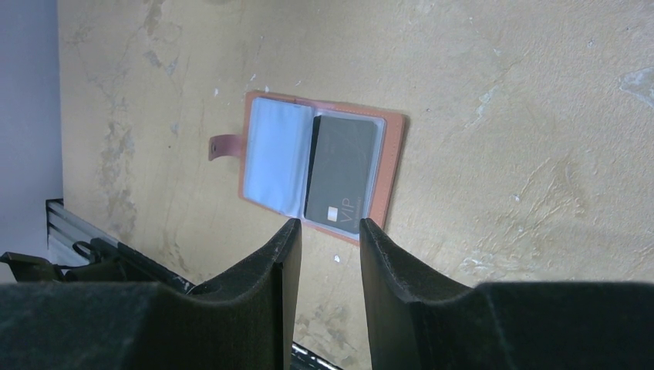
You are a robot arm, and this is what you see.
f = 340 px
In this image, the spot at column 8, row 99 is behind the spot at column 113, row 42 by roughly 9 centimeters.
The range from the camera to the spot at column 298, row 48 is 28 centimeters.
The estimated depth of the spot at column 218, row 339 from the camera is 5 centimeters.
